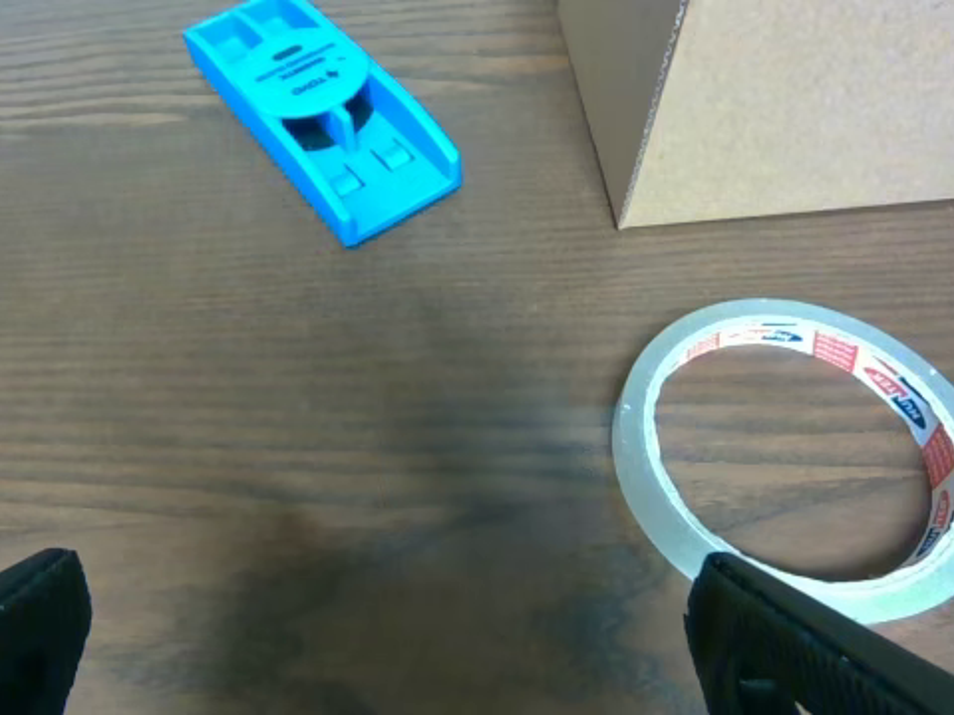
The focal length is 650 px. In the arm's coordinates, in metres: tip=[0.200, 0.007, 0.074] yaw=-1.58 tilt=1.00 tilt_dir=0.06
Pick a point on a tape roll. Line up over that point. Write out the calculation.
Tape roll: pixel (795, 326)
Spot straight below the gripper: (410, 654)
Error right in the picture ≈ 0.118 m
Error up in the picture ≈ 0.088 m
Picture right, in the arm's axes = (cos(yaw), sin(yaw)) = (cos(-1.58), sin(-1.58)) = (-0.009, -1.000)
Picture up, in the arm's axes = (-sin(yaw), cos(yaw)) = (1.000, -0.009)
Move = error right · picture right + error up · picture up = 0.118 · (-0.009, -1.000) + 0.088 · (1.000, -0.009) = (0.087, -0.119) m
New position = tip + move = (0.200, 0.007) + (0.087, -0.119) = (0.287, -0.112) m
Distance to move = √(0.087² + (-0.119)²) = 0.147 m
Lined up to begin with (within 0.02 m)? 0.147 ≥ 0.02, so no
